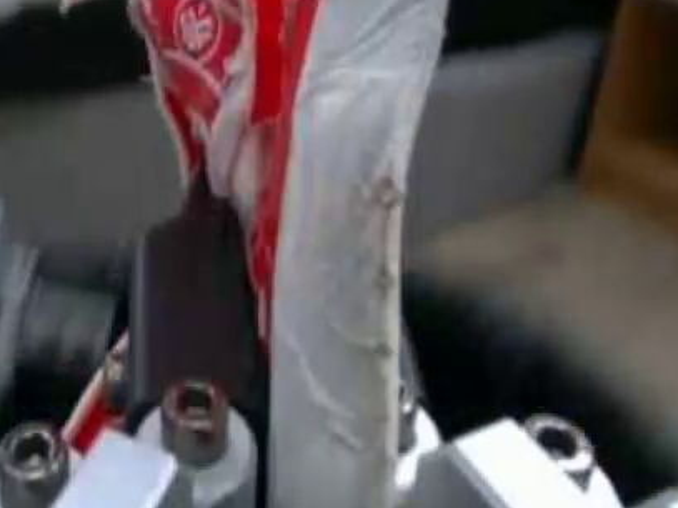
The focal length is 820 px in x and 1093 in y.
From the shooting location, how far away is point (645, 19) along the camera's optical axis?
1414mm

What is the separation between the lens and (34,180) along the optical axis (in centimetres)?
83.7

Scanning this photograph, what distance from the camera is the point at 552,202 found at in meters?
1.407

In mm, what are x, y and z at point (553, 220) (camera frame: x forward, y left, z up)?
(1361, -320, 41)

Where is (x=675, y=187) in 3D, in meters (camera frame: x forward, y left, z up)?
(1.378, -0.498, 0.079)

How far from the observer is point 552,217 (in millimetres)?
1372

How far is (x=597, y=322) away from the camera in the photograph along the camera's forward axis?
3.713 ft

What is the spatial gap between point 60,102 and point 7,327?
0.657 m

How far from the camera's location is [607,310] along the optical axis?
45.73 inches

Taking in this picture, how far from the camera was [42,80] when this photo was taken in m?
0.799

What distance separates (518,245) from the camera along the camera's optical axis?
49.72 inches

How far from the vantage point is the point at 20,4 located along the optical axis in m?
0.746

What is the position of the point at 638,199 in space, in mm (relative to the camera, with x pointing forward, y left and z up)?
(1417, -459, 68)
